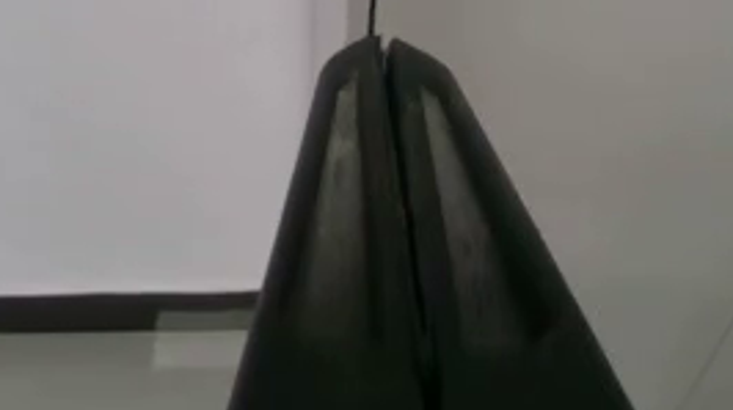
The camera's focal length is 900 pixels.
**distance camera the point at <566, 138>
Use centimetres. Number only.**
45.2

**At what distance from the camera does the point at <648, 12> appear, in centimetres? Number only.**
39.4

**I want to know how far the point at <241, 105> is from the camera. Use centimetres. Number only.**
80.6

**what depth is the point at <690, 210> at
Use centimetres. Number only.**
51.1

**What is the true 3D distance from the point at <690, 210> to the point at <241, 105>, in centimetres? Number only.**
42.5

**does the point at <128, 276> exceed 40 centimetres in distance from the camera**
Yes

